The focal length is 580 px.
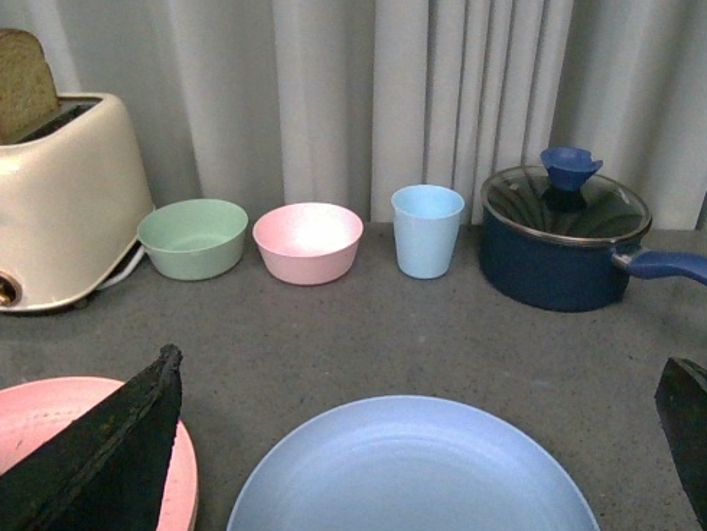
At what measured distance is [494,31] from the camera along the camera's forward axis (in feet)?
1.877

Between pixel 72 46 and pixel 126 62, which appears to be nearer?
pixel 72 46

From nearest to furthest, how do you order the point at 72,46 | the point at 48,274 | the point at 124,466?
the point at 124,466
the point at 48,274
the point at 72,46

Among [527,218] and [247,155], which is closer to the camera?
[527,218]

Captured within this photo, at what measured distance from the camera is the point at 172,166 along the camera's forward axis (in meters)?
0.731

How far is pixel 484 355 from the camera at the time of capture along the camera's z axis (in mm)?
509

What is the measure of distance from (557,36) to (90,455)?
24.00 inches

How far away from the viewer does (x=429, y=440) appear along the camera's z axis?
42.0cm

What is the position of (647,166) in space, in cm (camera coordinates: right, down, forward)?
(35.3, -11.9, 67.5)

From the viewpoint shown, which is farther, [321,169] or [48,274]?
[321,169]

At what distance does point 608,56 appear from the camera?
1.963 feet

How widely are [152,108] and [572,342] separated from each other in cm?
54.2

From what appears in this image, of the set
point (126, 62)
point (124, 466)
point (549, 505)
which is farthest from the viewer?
point (126, 62)

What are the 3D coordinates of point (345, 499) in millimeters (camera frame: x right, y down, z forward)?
(-5, 155, 385)

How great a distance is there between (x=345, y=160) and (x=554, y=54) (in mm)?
259

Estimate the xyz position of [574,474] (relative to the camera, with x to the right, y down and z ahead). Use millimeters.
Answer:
(157, 148, 407)

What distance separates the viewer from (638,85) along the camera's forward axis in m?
0.598

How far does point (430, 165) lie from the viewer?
65.9 centimetres

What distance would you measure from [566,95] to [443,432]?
41.6cm

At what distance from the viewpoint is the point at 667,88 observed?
620 millimetres

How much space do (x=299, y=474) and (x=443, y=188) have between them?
1.122 ft

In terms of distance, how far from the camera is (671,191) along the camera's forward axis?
0.665 m

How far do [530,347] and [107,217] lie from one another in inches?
17.08
